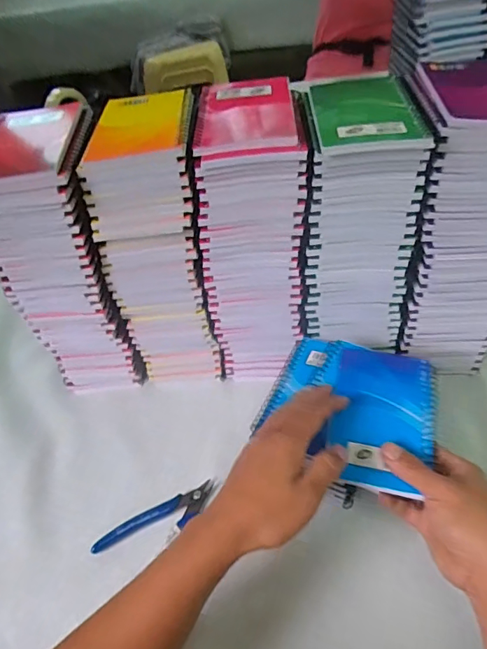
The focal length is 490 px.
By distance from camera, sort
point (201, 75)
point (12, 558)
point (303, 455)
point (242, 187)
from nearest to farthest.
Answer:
point (303, 455), point (242, 187), point (12, 558), point (201, 75)

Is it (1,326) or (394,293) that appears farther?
(1,326)

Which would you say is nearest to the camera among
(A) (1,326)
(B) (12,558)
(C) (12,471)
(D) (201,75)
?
(B) (12,558)

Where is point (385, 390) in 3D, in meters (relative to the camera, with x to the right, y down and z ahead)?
(0.123, 0.058, 0.423)

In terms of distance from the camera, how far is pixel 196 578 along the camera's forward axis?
0.320 m

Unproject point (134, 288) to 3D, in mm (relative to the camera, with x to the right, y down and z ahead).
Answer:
(-106, -35, 475)

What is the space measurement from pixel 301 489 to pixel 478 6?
0.658 m

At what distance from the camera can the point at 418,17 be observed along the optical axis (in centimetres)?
64.4

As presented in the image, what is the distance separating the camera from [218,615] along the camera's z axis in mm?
390

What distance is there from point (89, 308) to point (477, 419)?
1.341ft

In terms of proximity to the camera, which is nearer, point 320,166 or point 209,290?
point 320,166

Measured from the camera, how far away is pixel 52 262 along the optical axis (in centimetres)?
43.0

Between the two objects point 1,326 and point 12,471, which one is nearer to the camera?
point 12,471

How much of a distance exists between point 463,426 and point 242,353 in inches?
9.51

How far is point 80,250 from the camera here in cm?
42.6

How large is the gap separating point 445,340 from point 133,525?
1.183 feet

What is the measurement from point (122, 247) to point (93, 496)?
24.6cm

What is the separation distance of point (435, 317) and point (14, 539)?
0.459 metres

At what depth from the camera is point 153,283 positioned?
0.468m

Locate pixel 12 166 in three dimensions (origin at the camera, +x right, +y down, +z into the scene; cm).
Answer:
(-19.9, -13.6, 41.8)

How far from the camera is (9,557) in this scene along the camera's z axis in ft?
1.453

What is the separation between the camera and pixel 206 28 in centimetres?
197.0

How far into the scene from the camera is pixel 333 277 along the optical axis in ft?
1.487
